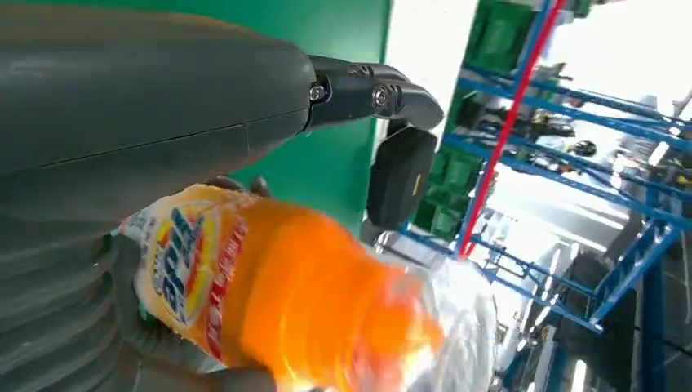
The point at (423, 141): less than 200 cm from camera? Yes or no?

yes

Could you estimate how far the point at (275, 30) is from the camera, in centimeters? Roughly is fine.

around 46 cm

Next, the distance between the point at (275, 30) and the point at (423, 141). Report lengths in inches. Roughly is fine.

around 22 in

